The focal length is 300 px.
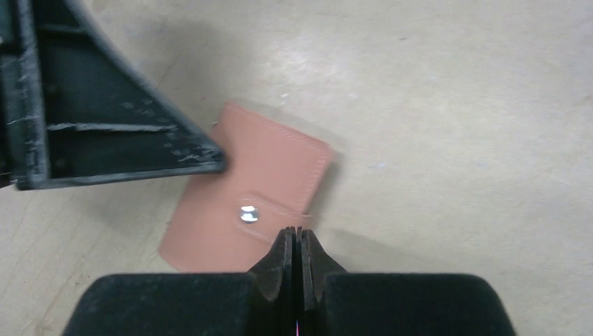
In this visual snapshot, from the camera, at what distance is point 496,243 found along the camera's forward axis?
161 millimetres

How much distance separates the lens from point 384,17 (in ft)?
0.604

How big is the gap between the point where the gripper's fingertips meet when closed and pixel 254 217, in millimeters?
42

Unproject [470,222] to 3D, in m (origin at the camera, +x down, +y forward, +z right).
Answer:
(0.028, 0.165, 0.092)

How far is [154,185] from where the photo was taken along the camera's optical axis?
0.212 m

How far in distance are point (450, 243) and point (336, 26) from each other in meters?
0.146

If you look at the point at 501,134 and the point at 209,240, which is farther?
the point at 209,240

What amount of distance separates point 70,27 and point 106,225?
14.5cm

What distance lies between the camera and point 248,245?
17.9cm

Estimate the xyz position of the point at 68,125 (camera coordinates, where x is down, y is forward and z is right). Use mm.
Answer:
(-19, 125, -97)

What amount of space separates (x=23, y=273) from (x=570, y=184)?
1.217 feet

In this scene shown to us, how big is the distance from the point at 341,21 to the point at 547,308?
196 mm

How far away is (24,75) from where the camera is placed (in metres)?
0.110

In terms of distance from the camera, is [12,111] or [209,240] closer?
[12,111]

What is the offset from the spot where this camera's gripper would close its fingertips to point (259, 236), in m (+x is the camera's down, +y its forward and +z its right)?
(0.002, 0.031, -0.023)

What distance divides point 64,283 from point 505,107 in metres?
0.318

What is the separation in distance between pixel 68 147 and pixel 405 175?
16.6 centimetres

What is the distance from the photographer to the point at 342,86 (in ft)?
0.613

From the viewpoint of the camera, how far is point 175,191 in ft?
0.682

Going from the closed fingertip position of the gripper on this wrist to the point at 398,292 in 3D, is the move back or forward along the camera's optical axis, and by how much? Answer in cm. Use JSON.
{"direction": "back", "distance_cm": 11.3}

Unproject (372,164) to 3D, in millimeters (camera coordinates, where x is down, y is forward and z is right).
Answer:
(-4, 179, 42)

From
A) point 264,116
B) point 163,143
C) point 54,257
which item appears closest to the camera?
point 163,143

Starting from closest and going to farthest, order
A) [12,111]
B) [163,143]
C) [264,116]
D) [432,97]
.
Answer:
[12,111] < [163,143] < [432,97] < [264,116]

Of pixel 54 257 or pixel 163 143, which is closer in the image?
pixel 163 143

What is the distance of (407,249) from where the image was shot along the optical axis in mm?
171

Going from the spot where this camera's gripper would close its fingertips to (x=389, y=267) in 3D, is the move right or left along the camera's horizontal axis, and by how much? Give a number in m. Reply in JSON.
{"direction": "right", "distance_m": 0.053}

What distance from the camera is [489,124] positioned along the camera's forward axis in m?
0.166
